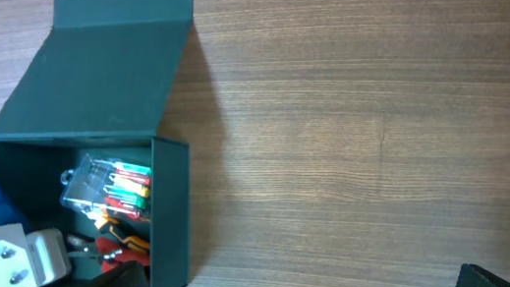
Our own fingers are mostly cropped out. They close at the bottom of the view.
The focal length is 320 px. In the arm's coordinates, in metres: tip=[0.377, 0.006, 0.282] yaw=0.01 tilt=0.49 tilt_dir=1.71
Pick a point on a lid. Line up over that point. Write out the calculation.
Lid: at (92, 89)
Spot straight below the gripper: (320, 204)
Error right in the picture ≈ -0.264 m
Error up in the picture ≈ 0.133 m
Picture right, in the arm's axes = (cos(yaw), sin(yaw)) = (cos(0.01), sin(0.01)) = (1.000, 0.010)
Picture up, in the arm's axes = (-sin(yaw), cos(yaw)) = (-0.010, 1.000)
Move = error right × picture right + error up × picture up = -0.264 × (1.000, 0.010) + 0.133 × (-0.010, 1.000) = (-0.265, 0.130) m
Goal = tip + move = (0.377, 0.006) + (-0.265, 0.130) = (0.112, 0.136) m
Length of the move = √((-0.265)² + 0.130²) = 0.295 m
Lined up to begin with (within 0.02 m)? 0.295 ≥ 0.02, so no
